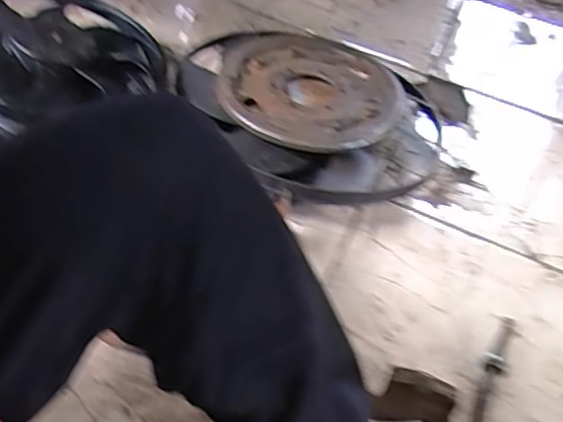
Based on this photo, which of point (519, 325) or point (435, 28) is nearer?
point (519, 325)

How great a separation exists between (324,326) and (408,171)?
578 mm

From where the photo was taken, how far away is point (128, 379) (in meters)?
0.681

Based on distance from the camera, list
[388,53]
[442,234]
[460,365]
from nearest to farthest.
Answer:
1. [460,365]
2. [442,234]
3. [388,53]

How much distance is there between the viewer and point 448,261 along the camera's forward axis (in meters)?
0.884

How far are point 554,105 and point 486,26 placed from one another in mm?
245

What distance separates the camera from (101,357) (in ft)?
2.259

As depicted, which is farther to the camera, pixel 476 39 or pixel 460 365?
pixel 476 39

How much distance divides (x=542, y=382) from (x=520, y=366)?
0.107 feet

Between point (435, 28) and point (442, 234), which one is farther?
point (435, 28)

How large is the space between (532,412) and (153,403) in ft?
1.552

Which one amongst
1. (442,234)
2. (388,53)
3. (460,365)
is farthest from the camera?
(388,53)

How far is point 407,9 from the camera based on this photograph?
128.7cm

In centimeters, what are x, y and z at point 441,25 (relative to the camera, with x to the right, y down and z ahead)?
(33.7, -39.4, 124.9)

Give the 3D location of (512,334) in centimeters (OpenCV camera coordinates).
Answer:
(31.4, 17.0, 79.6)

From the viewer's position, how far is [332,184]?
81.8 cm

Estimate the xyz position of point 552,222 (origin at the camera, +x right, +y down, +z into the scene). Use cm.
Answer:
(43.1, 1.9, 94.1)

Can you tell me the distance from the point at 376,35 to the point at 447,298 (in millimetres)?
636

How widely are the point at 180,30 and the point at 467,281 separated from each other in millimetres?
720

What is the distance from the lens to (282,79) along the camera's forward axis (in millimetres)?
924

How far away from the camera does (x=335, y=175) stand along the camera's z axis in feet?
2.743

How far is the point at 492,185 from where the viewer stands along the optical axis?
3.255 feet

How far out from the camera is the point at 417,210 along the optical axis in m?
0.947
